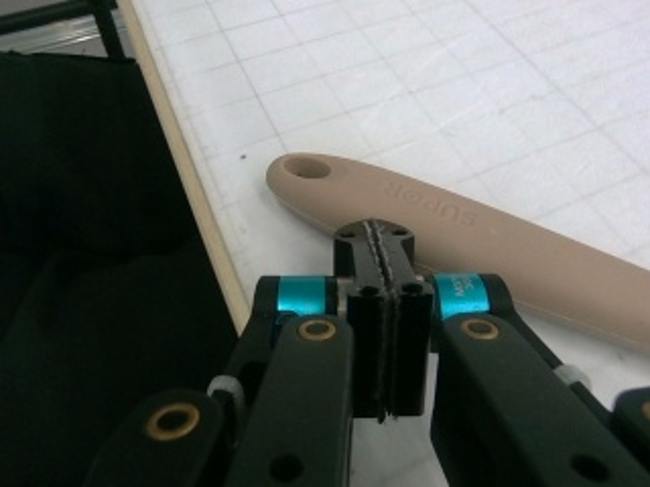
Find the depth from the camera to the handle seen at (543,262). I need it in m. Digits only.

0.096

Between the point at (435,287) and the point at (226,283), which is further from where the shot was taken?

point at (226,283)

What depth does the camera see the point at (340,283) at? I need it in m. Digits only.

0.085

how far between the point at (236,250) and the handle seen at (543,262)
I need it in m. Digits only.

0.075

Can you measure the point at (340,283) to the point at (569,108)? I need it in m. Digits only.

0.109

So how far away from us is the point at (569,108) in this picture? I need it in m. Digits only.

0.143

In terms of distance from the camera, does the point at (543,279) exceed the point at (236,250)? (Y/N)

N.

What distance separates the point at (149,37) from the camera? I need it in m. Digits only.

0.165

